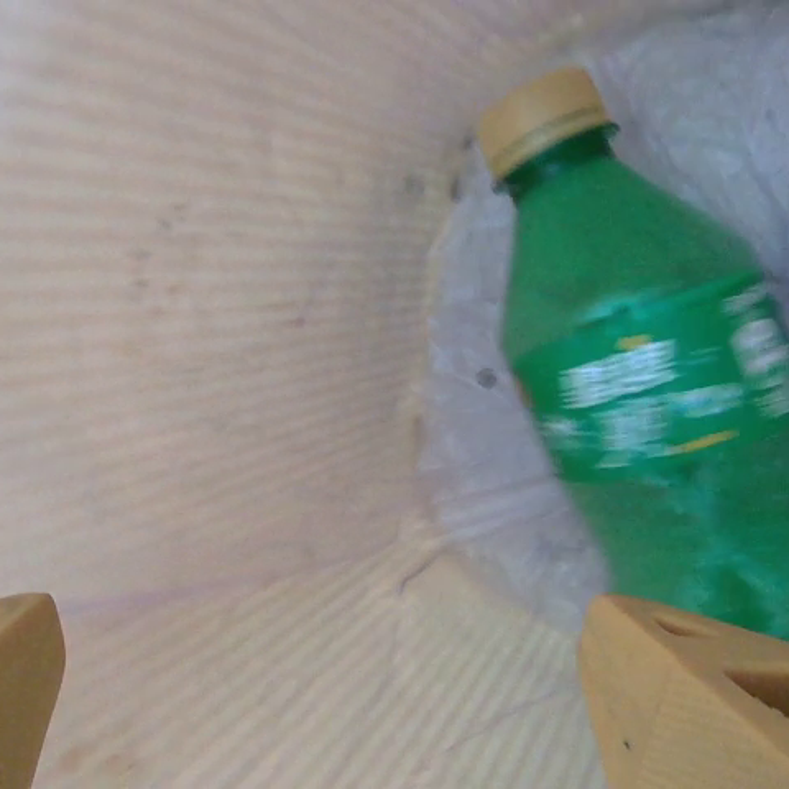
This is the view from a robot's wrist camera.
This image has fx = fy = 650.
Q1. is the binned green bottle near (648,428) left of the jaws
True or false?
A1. False

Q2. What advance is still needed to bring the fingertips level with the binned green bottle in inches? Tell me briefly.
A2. 2.0 in more.

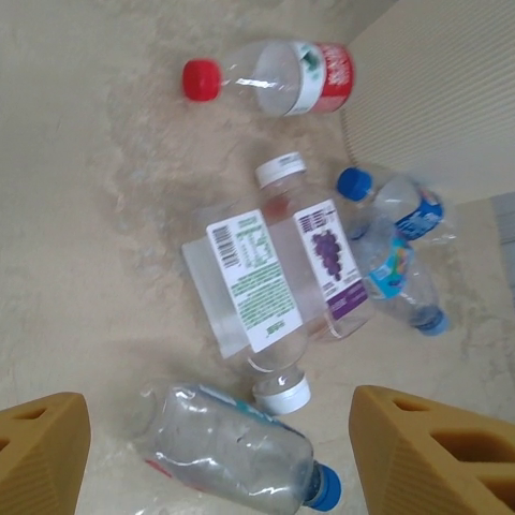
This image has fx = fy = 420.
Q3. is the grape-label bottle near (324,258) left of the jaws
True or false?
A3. False

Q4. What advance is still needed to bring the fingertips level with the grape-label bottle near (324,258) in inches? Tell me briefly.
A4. 9.4 in more.

